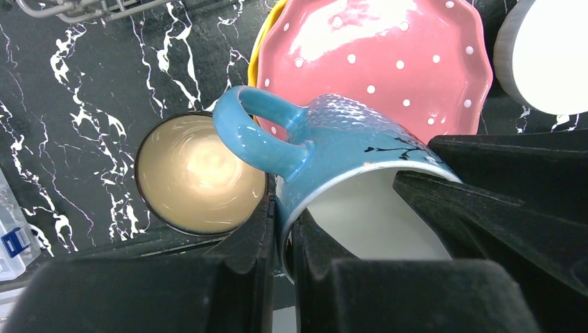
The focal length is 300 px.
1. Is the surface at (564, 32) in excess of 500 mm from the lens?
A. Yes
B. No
B
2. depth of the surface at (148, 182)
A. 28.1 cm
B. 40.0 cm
A
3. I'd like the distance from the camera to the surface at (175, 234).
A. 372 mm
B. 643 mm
A
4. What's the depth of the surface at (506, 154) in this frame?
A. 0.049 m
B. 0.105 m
B
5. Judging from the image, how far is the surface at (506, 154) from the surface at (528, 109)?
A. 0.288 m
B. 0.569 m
A
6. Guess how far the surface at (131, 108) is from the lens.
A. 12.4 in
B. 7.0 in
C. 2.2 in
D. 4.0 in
A
